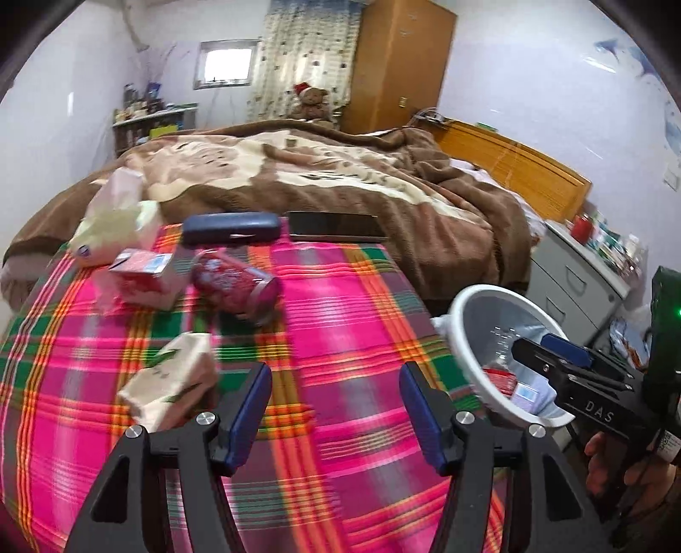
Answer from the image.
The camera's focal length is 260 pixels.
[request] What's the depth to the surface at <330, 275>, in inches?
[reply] The surface at <330, 275> sits about 12.4 in away.
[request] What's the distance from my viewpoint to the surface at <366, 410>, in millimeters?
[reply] I'd say 194 mm.
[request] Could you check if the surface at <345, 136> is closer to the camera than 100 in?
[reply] yep
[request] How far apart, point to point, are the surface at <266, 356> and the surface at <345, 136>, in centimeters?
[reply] About 146.1 cm.
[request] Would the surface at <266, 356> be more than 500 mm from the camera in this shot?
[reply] nope
